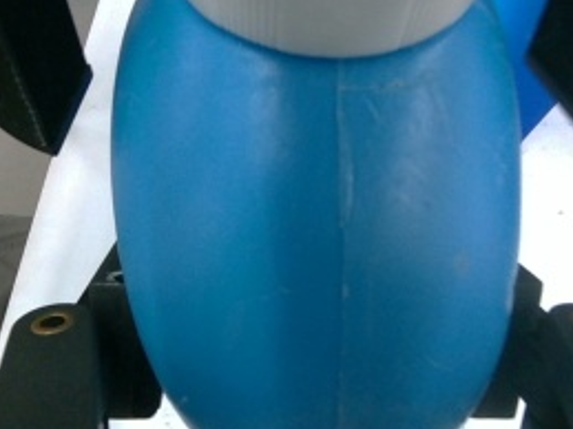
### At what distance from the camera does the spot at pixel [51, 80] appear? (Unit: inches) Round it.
That's 3 in.

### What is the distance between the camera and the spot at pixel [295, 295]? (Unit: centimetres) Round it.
That's 6 cm.

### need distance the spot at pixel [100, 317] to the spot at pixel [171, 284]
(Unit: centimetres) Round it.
Roughly 2 cm.

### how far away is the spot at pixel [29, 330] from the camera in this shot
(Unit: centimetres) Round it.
That's 7 cm.

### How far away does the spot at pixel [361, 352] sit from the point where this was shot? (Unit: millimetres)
Its depth is about 61 mm.

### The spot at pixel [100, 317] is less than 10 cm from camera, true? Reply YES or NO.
YES.

